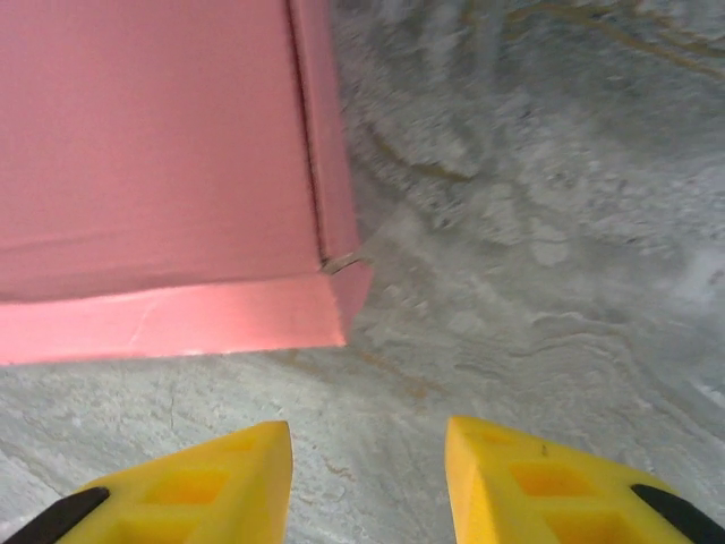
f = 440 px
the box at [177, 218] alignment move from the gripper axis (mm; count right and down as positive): (-62, -27)
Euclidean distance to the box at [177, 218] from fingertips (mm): 96
